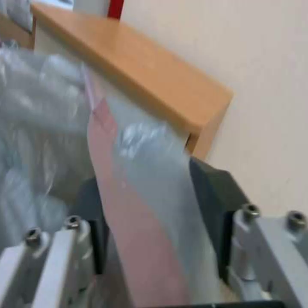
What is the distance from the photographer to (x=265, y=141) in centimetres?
64.9

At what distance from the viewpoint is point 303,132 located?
602 millimetres

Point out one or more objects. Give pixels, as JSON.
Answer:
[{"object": "pink-red band", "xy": [120, 188]}]

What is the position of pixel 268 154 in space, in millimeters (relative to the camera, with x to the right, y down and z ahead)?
(343, 1, 654)

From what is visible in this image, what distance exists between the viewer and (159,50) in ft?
1.92

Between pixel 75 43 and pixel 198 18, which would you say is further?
pixel 198 18

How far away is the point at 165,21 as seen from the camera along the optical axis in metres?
0.68

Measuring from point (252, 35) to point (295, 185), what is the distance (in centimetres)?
35.1

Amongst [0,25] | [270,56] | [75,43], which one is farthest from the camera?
[0,25]

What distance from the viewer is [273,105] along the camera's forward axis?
2.017ft

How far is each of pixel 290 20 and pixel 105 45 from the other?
0.47 m

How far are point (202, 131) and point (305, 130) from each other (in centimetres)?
41.1

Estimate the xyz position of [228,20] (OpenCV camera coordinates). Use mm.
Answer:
(210, -284, 607)

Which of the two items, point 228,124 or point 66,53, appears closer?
point 66,53

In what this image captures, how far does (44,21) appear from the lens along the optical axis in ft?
1.34

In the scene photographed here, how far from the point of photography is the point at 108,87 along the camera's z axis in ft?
1.28

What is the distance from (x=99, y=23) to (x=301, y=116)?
579mm

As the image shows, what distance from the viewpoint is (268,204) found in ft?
2.27
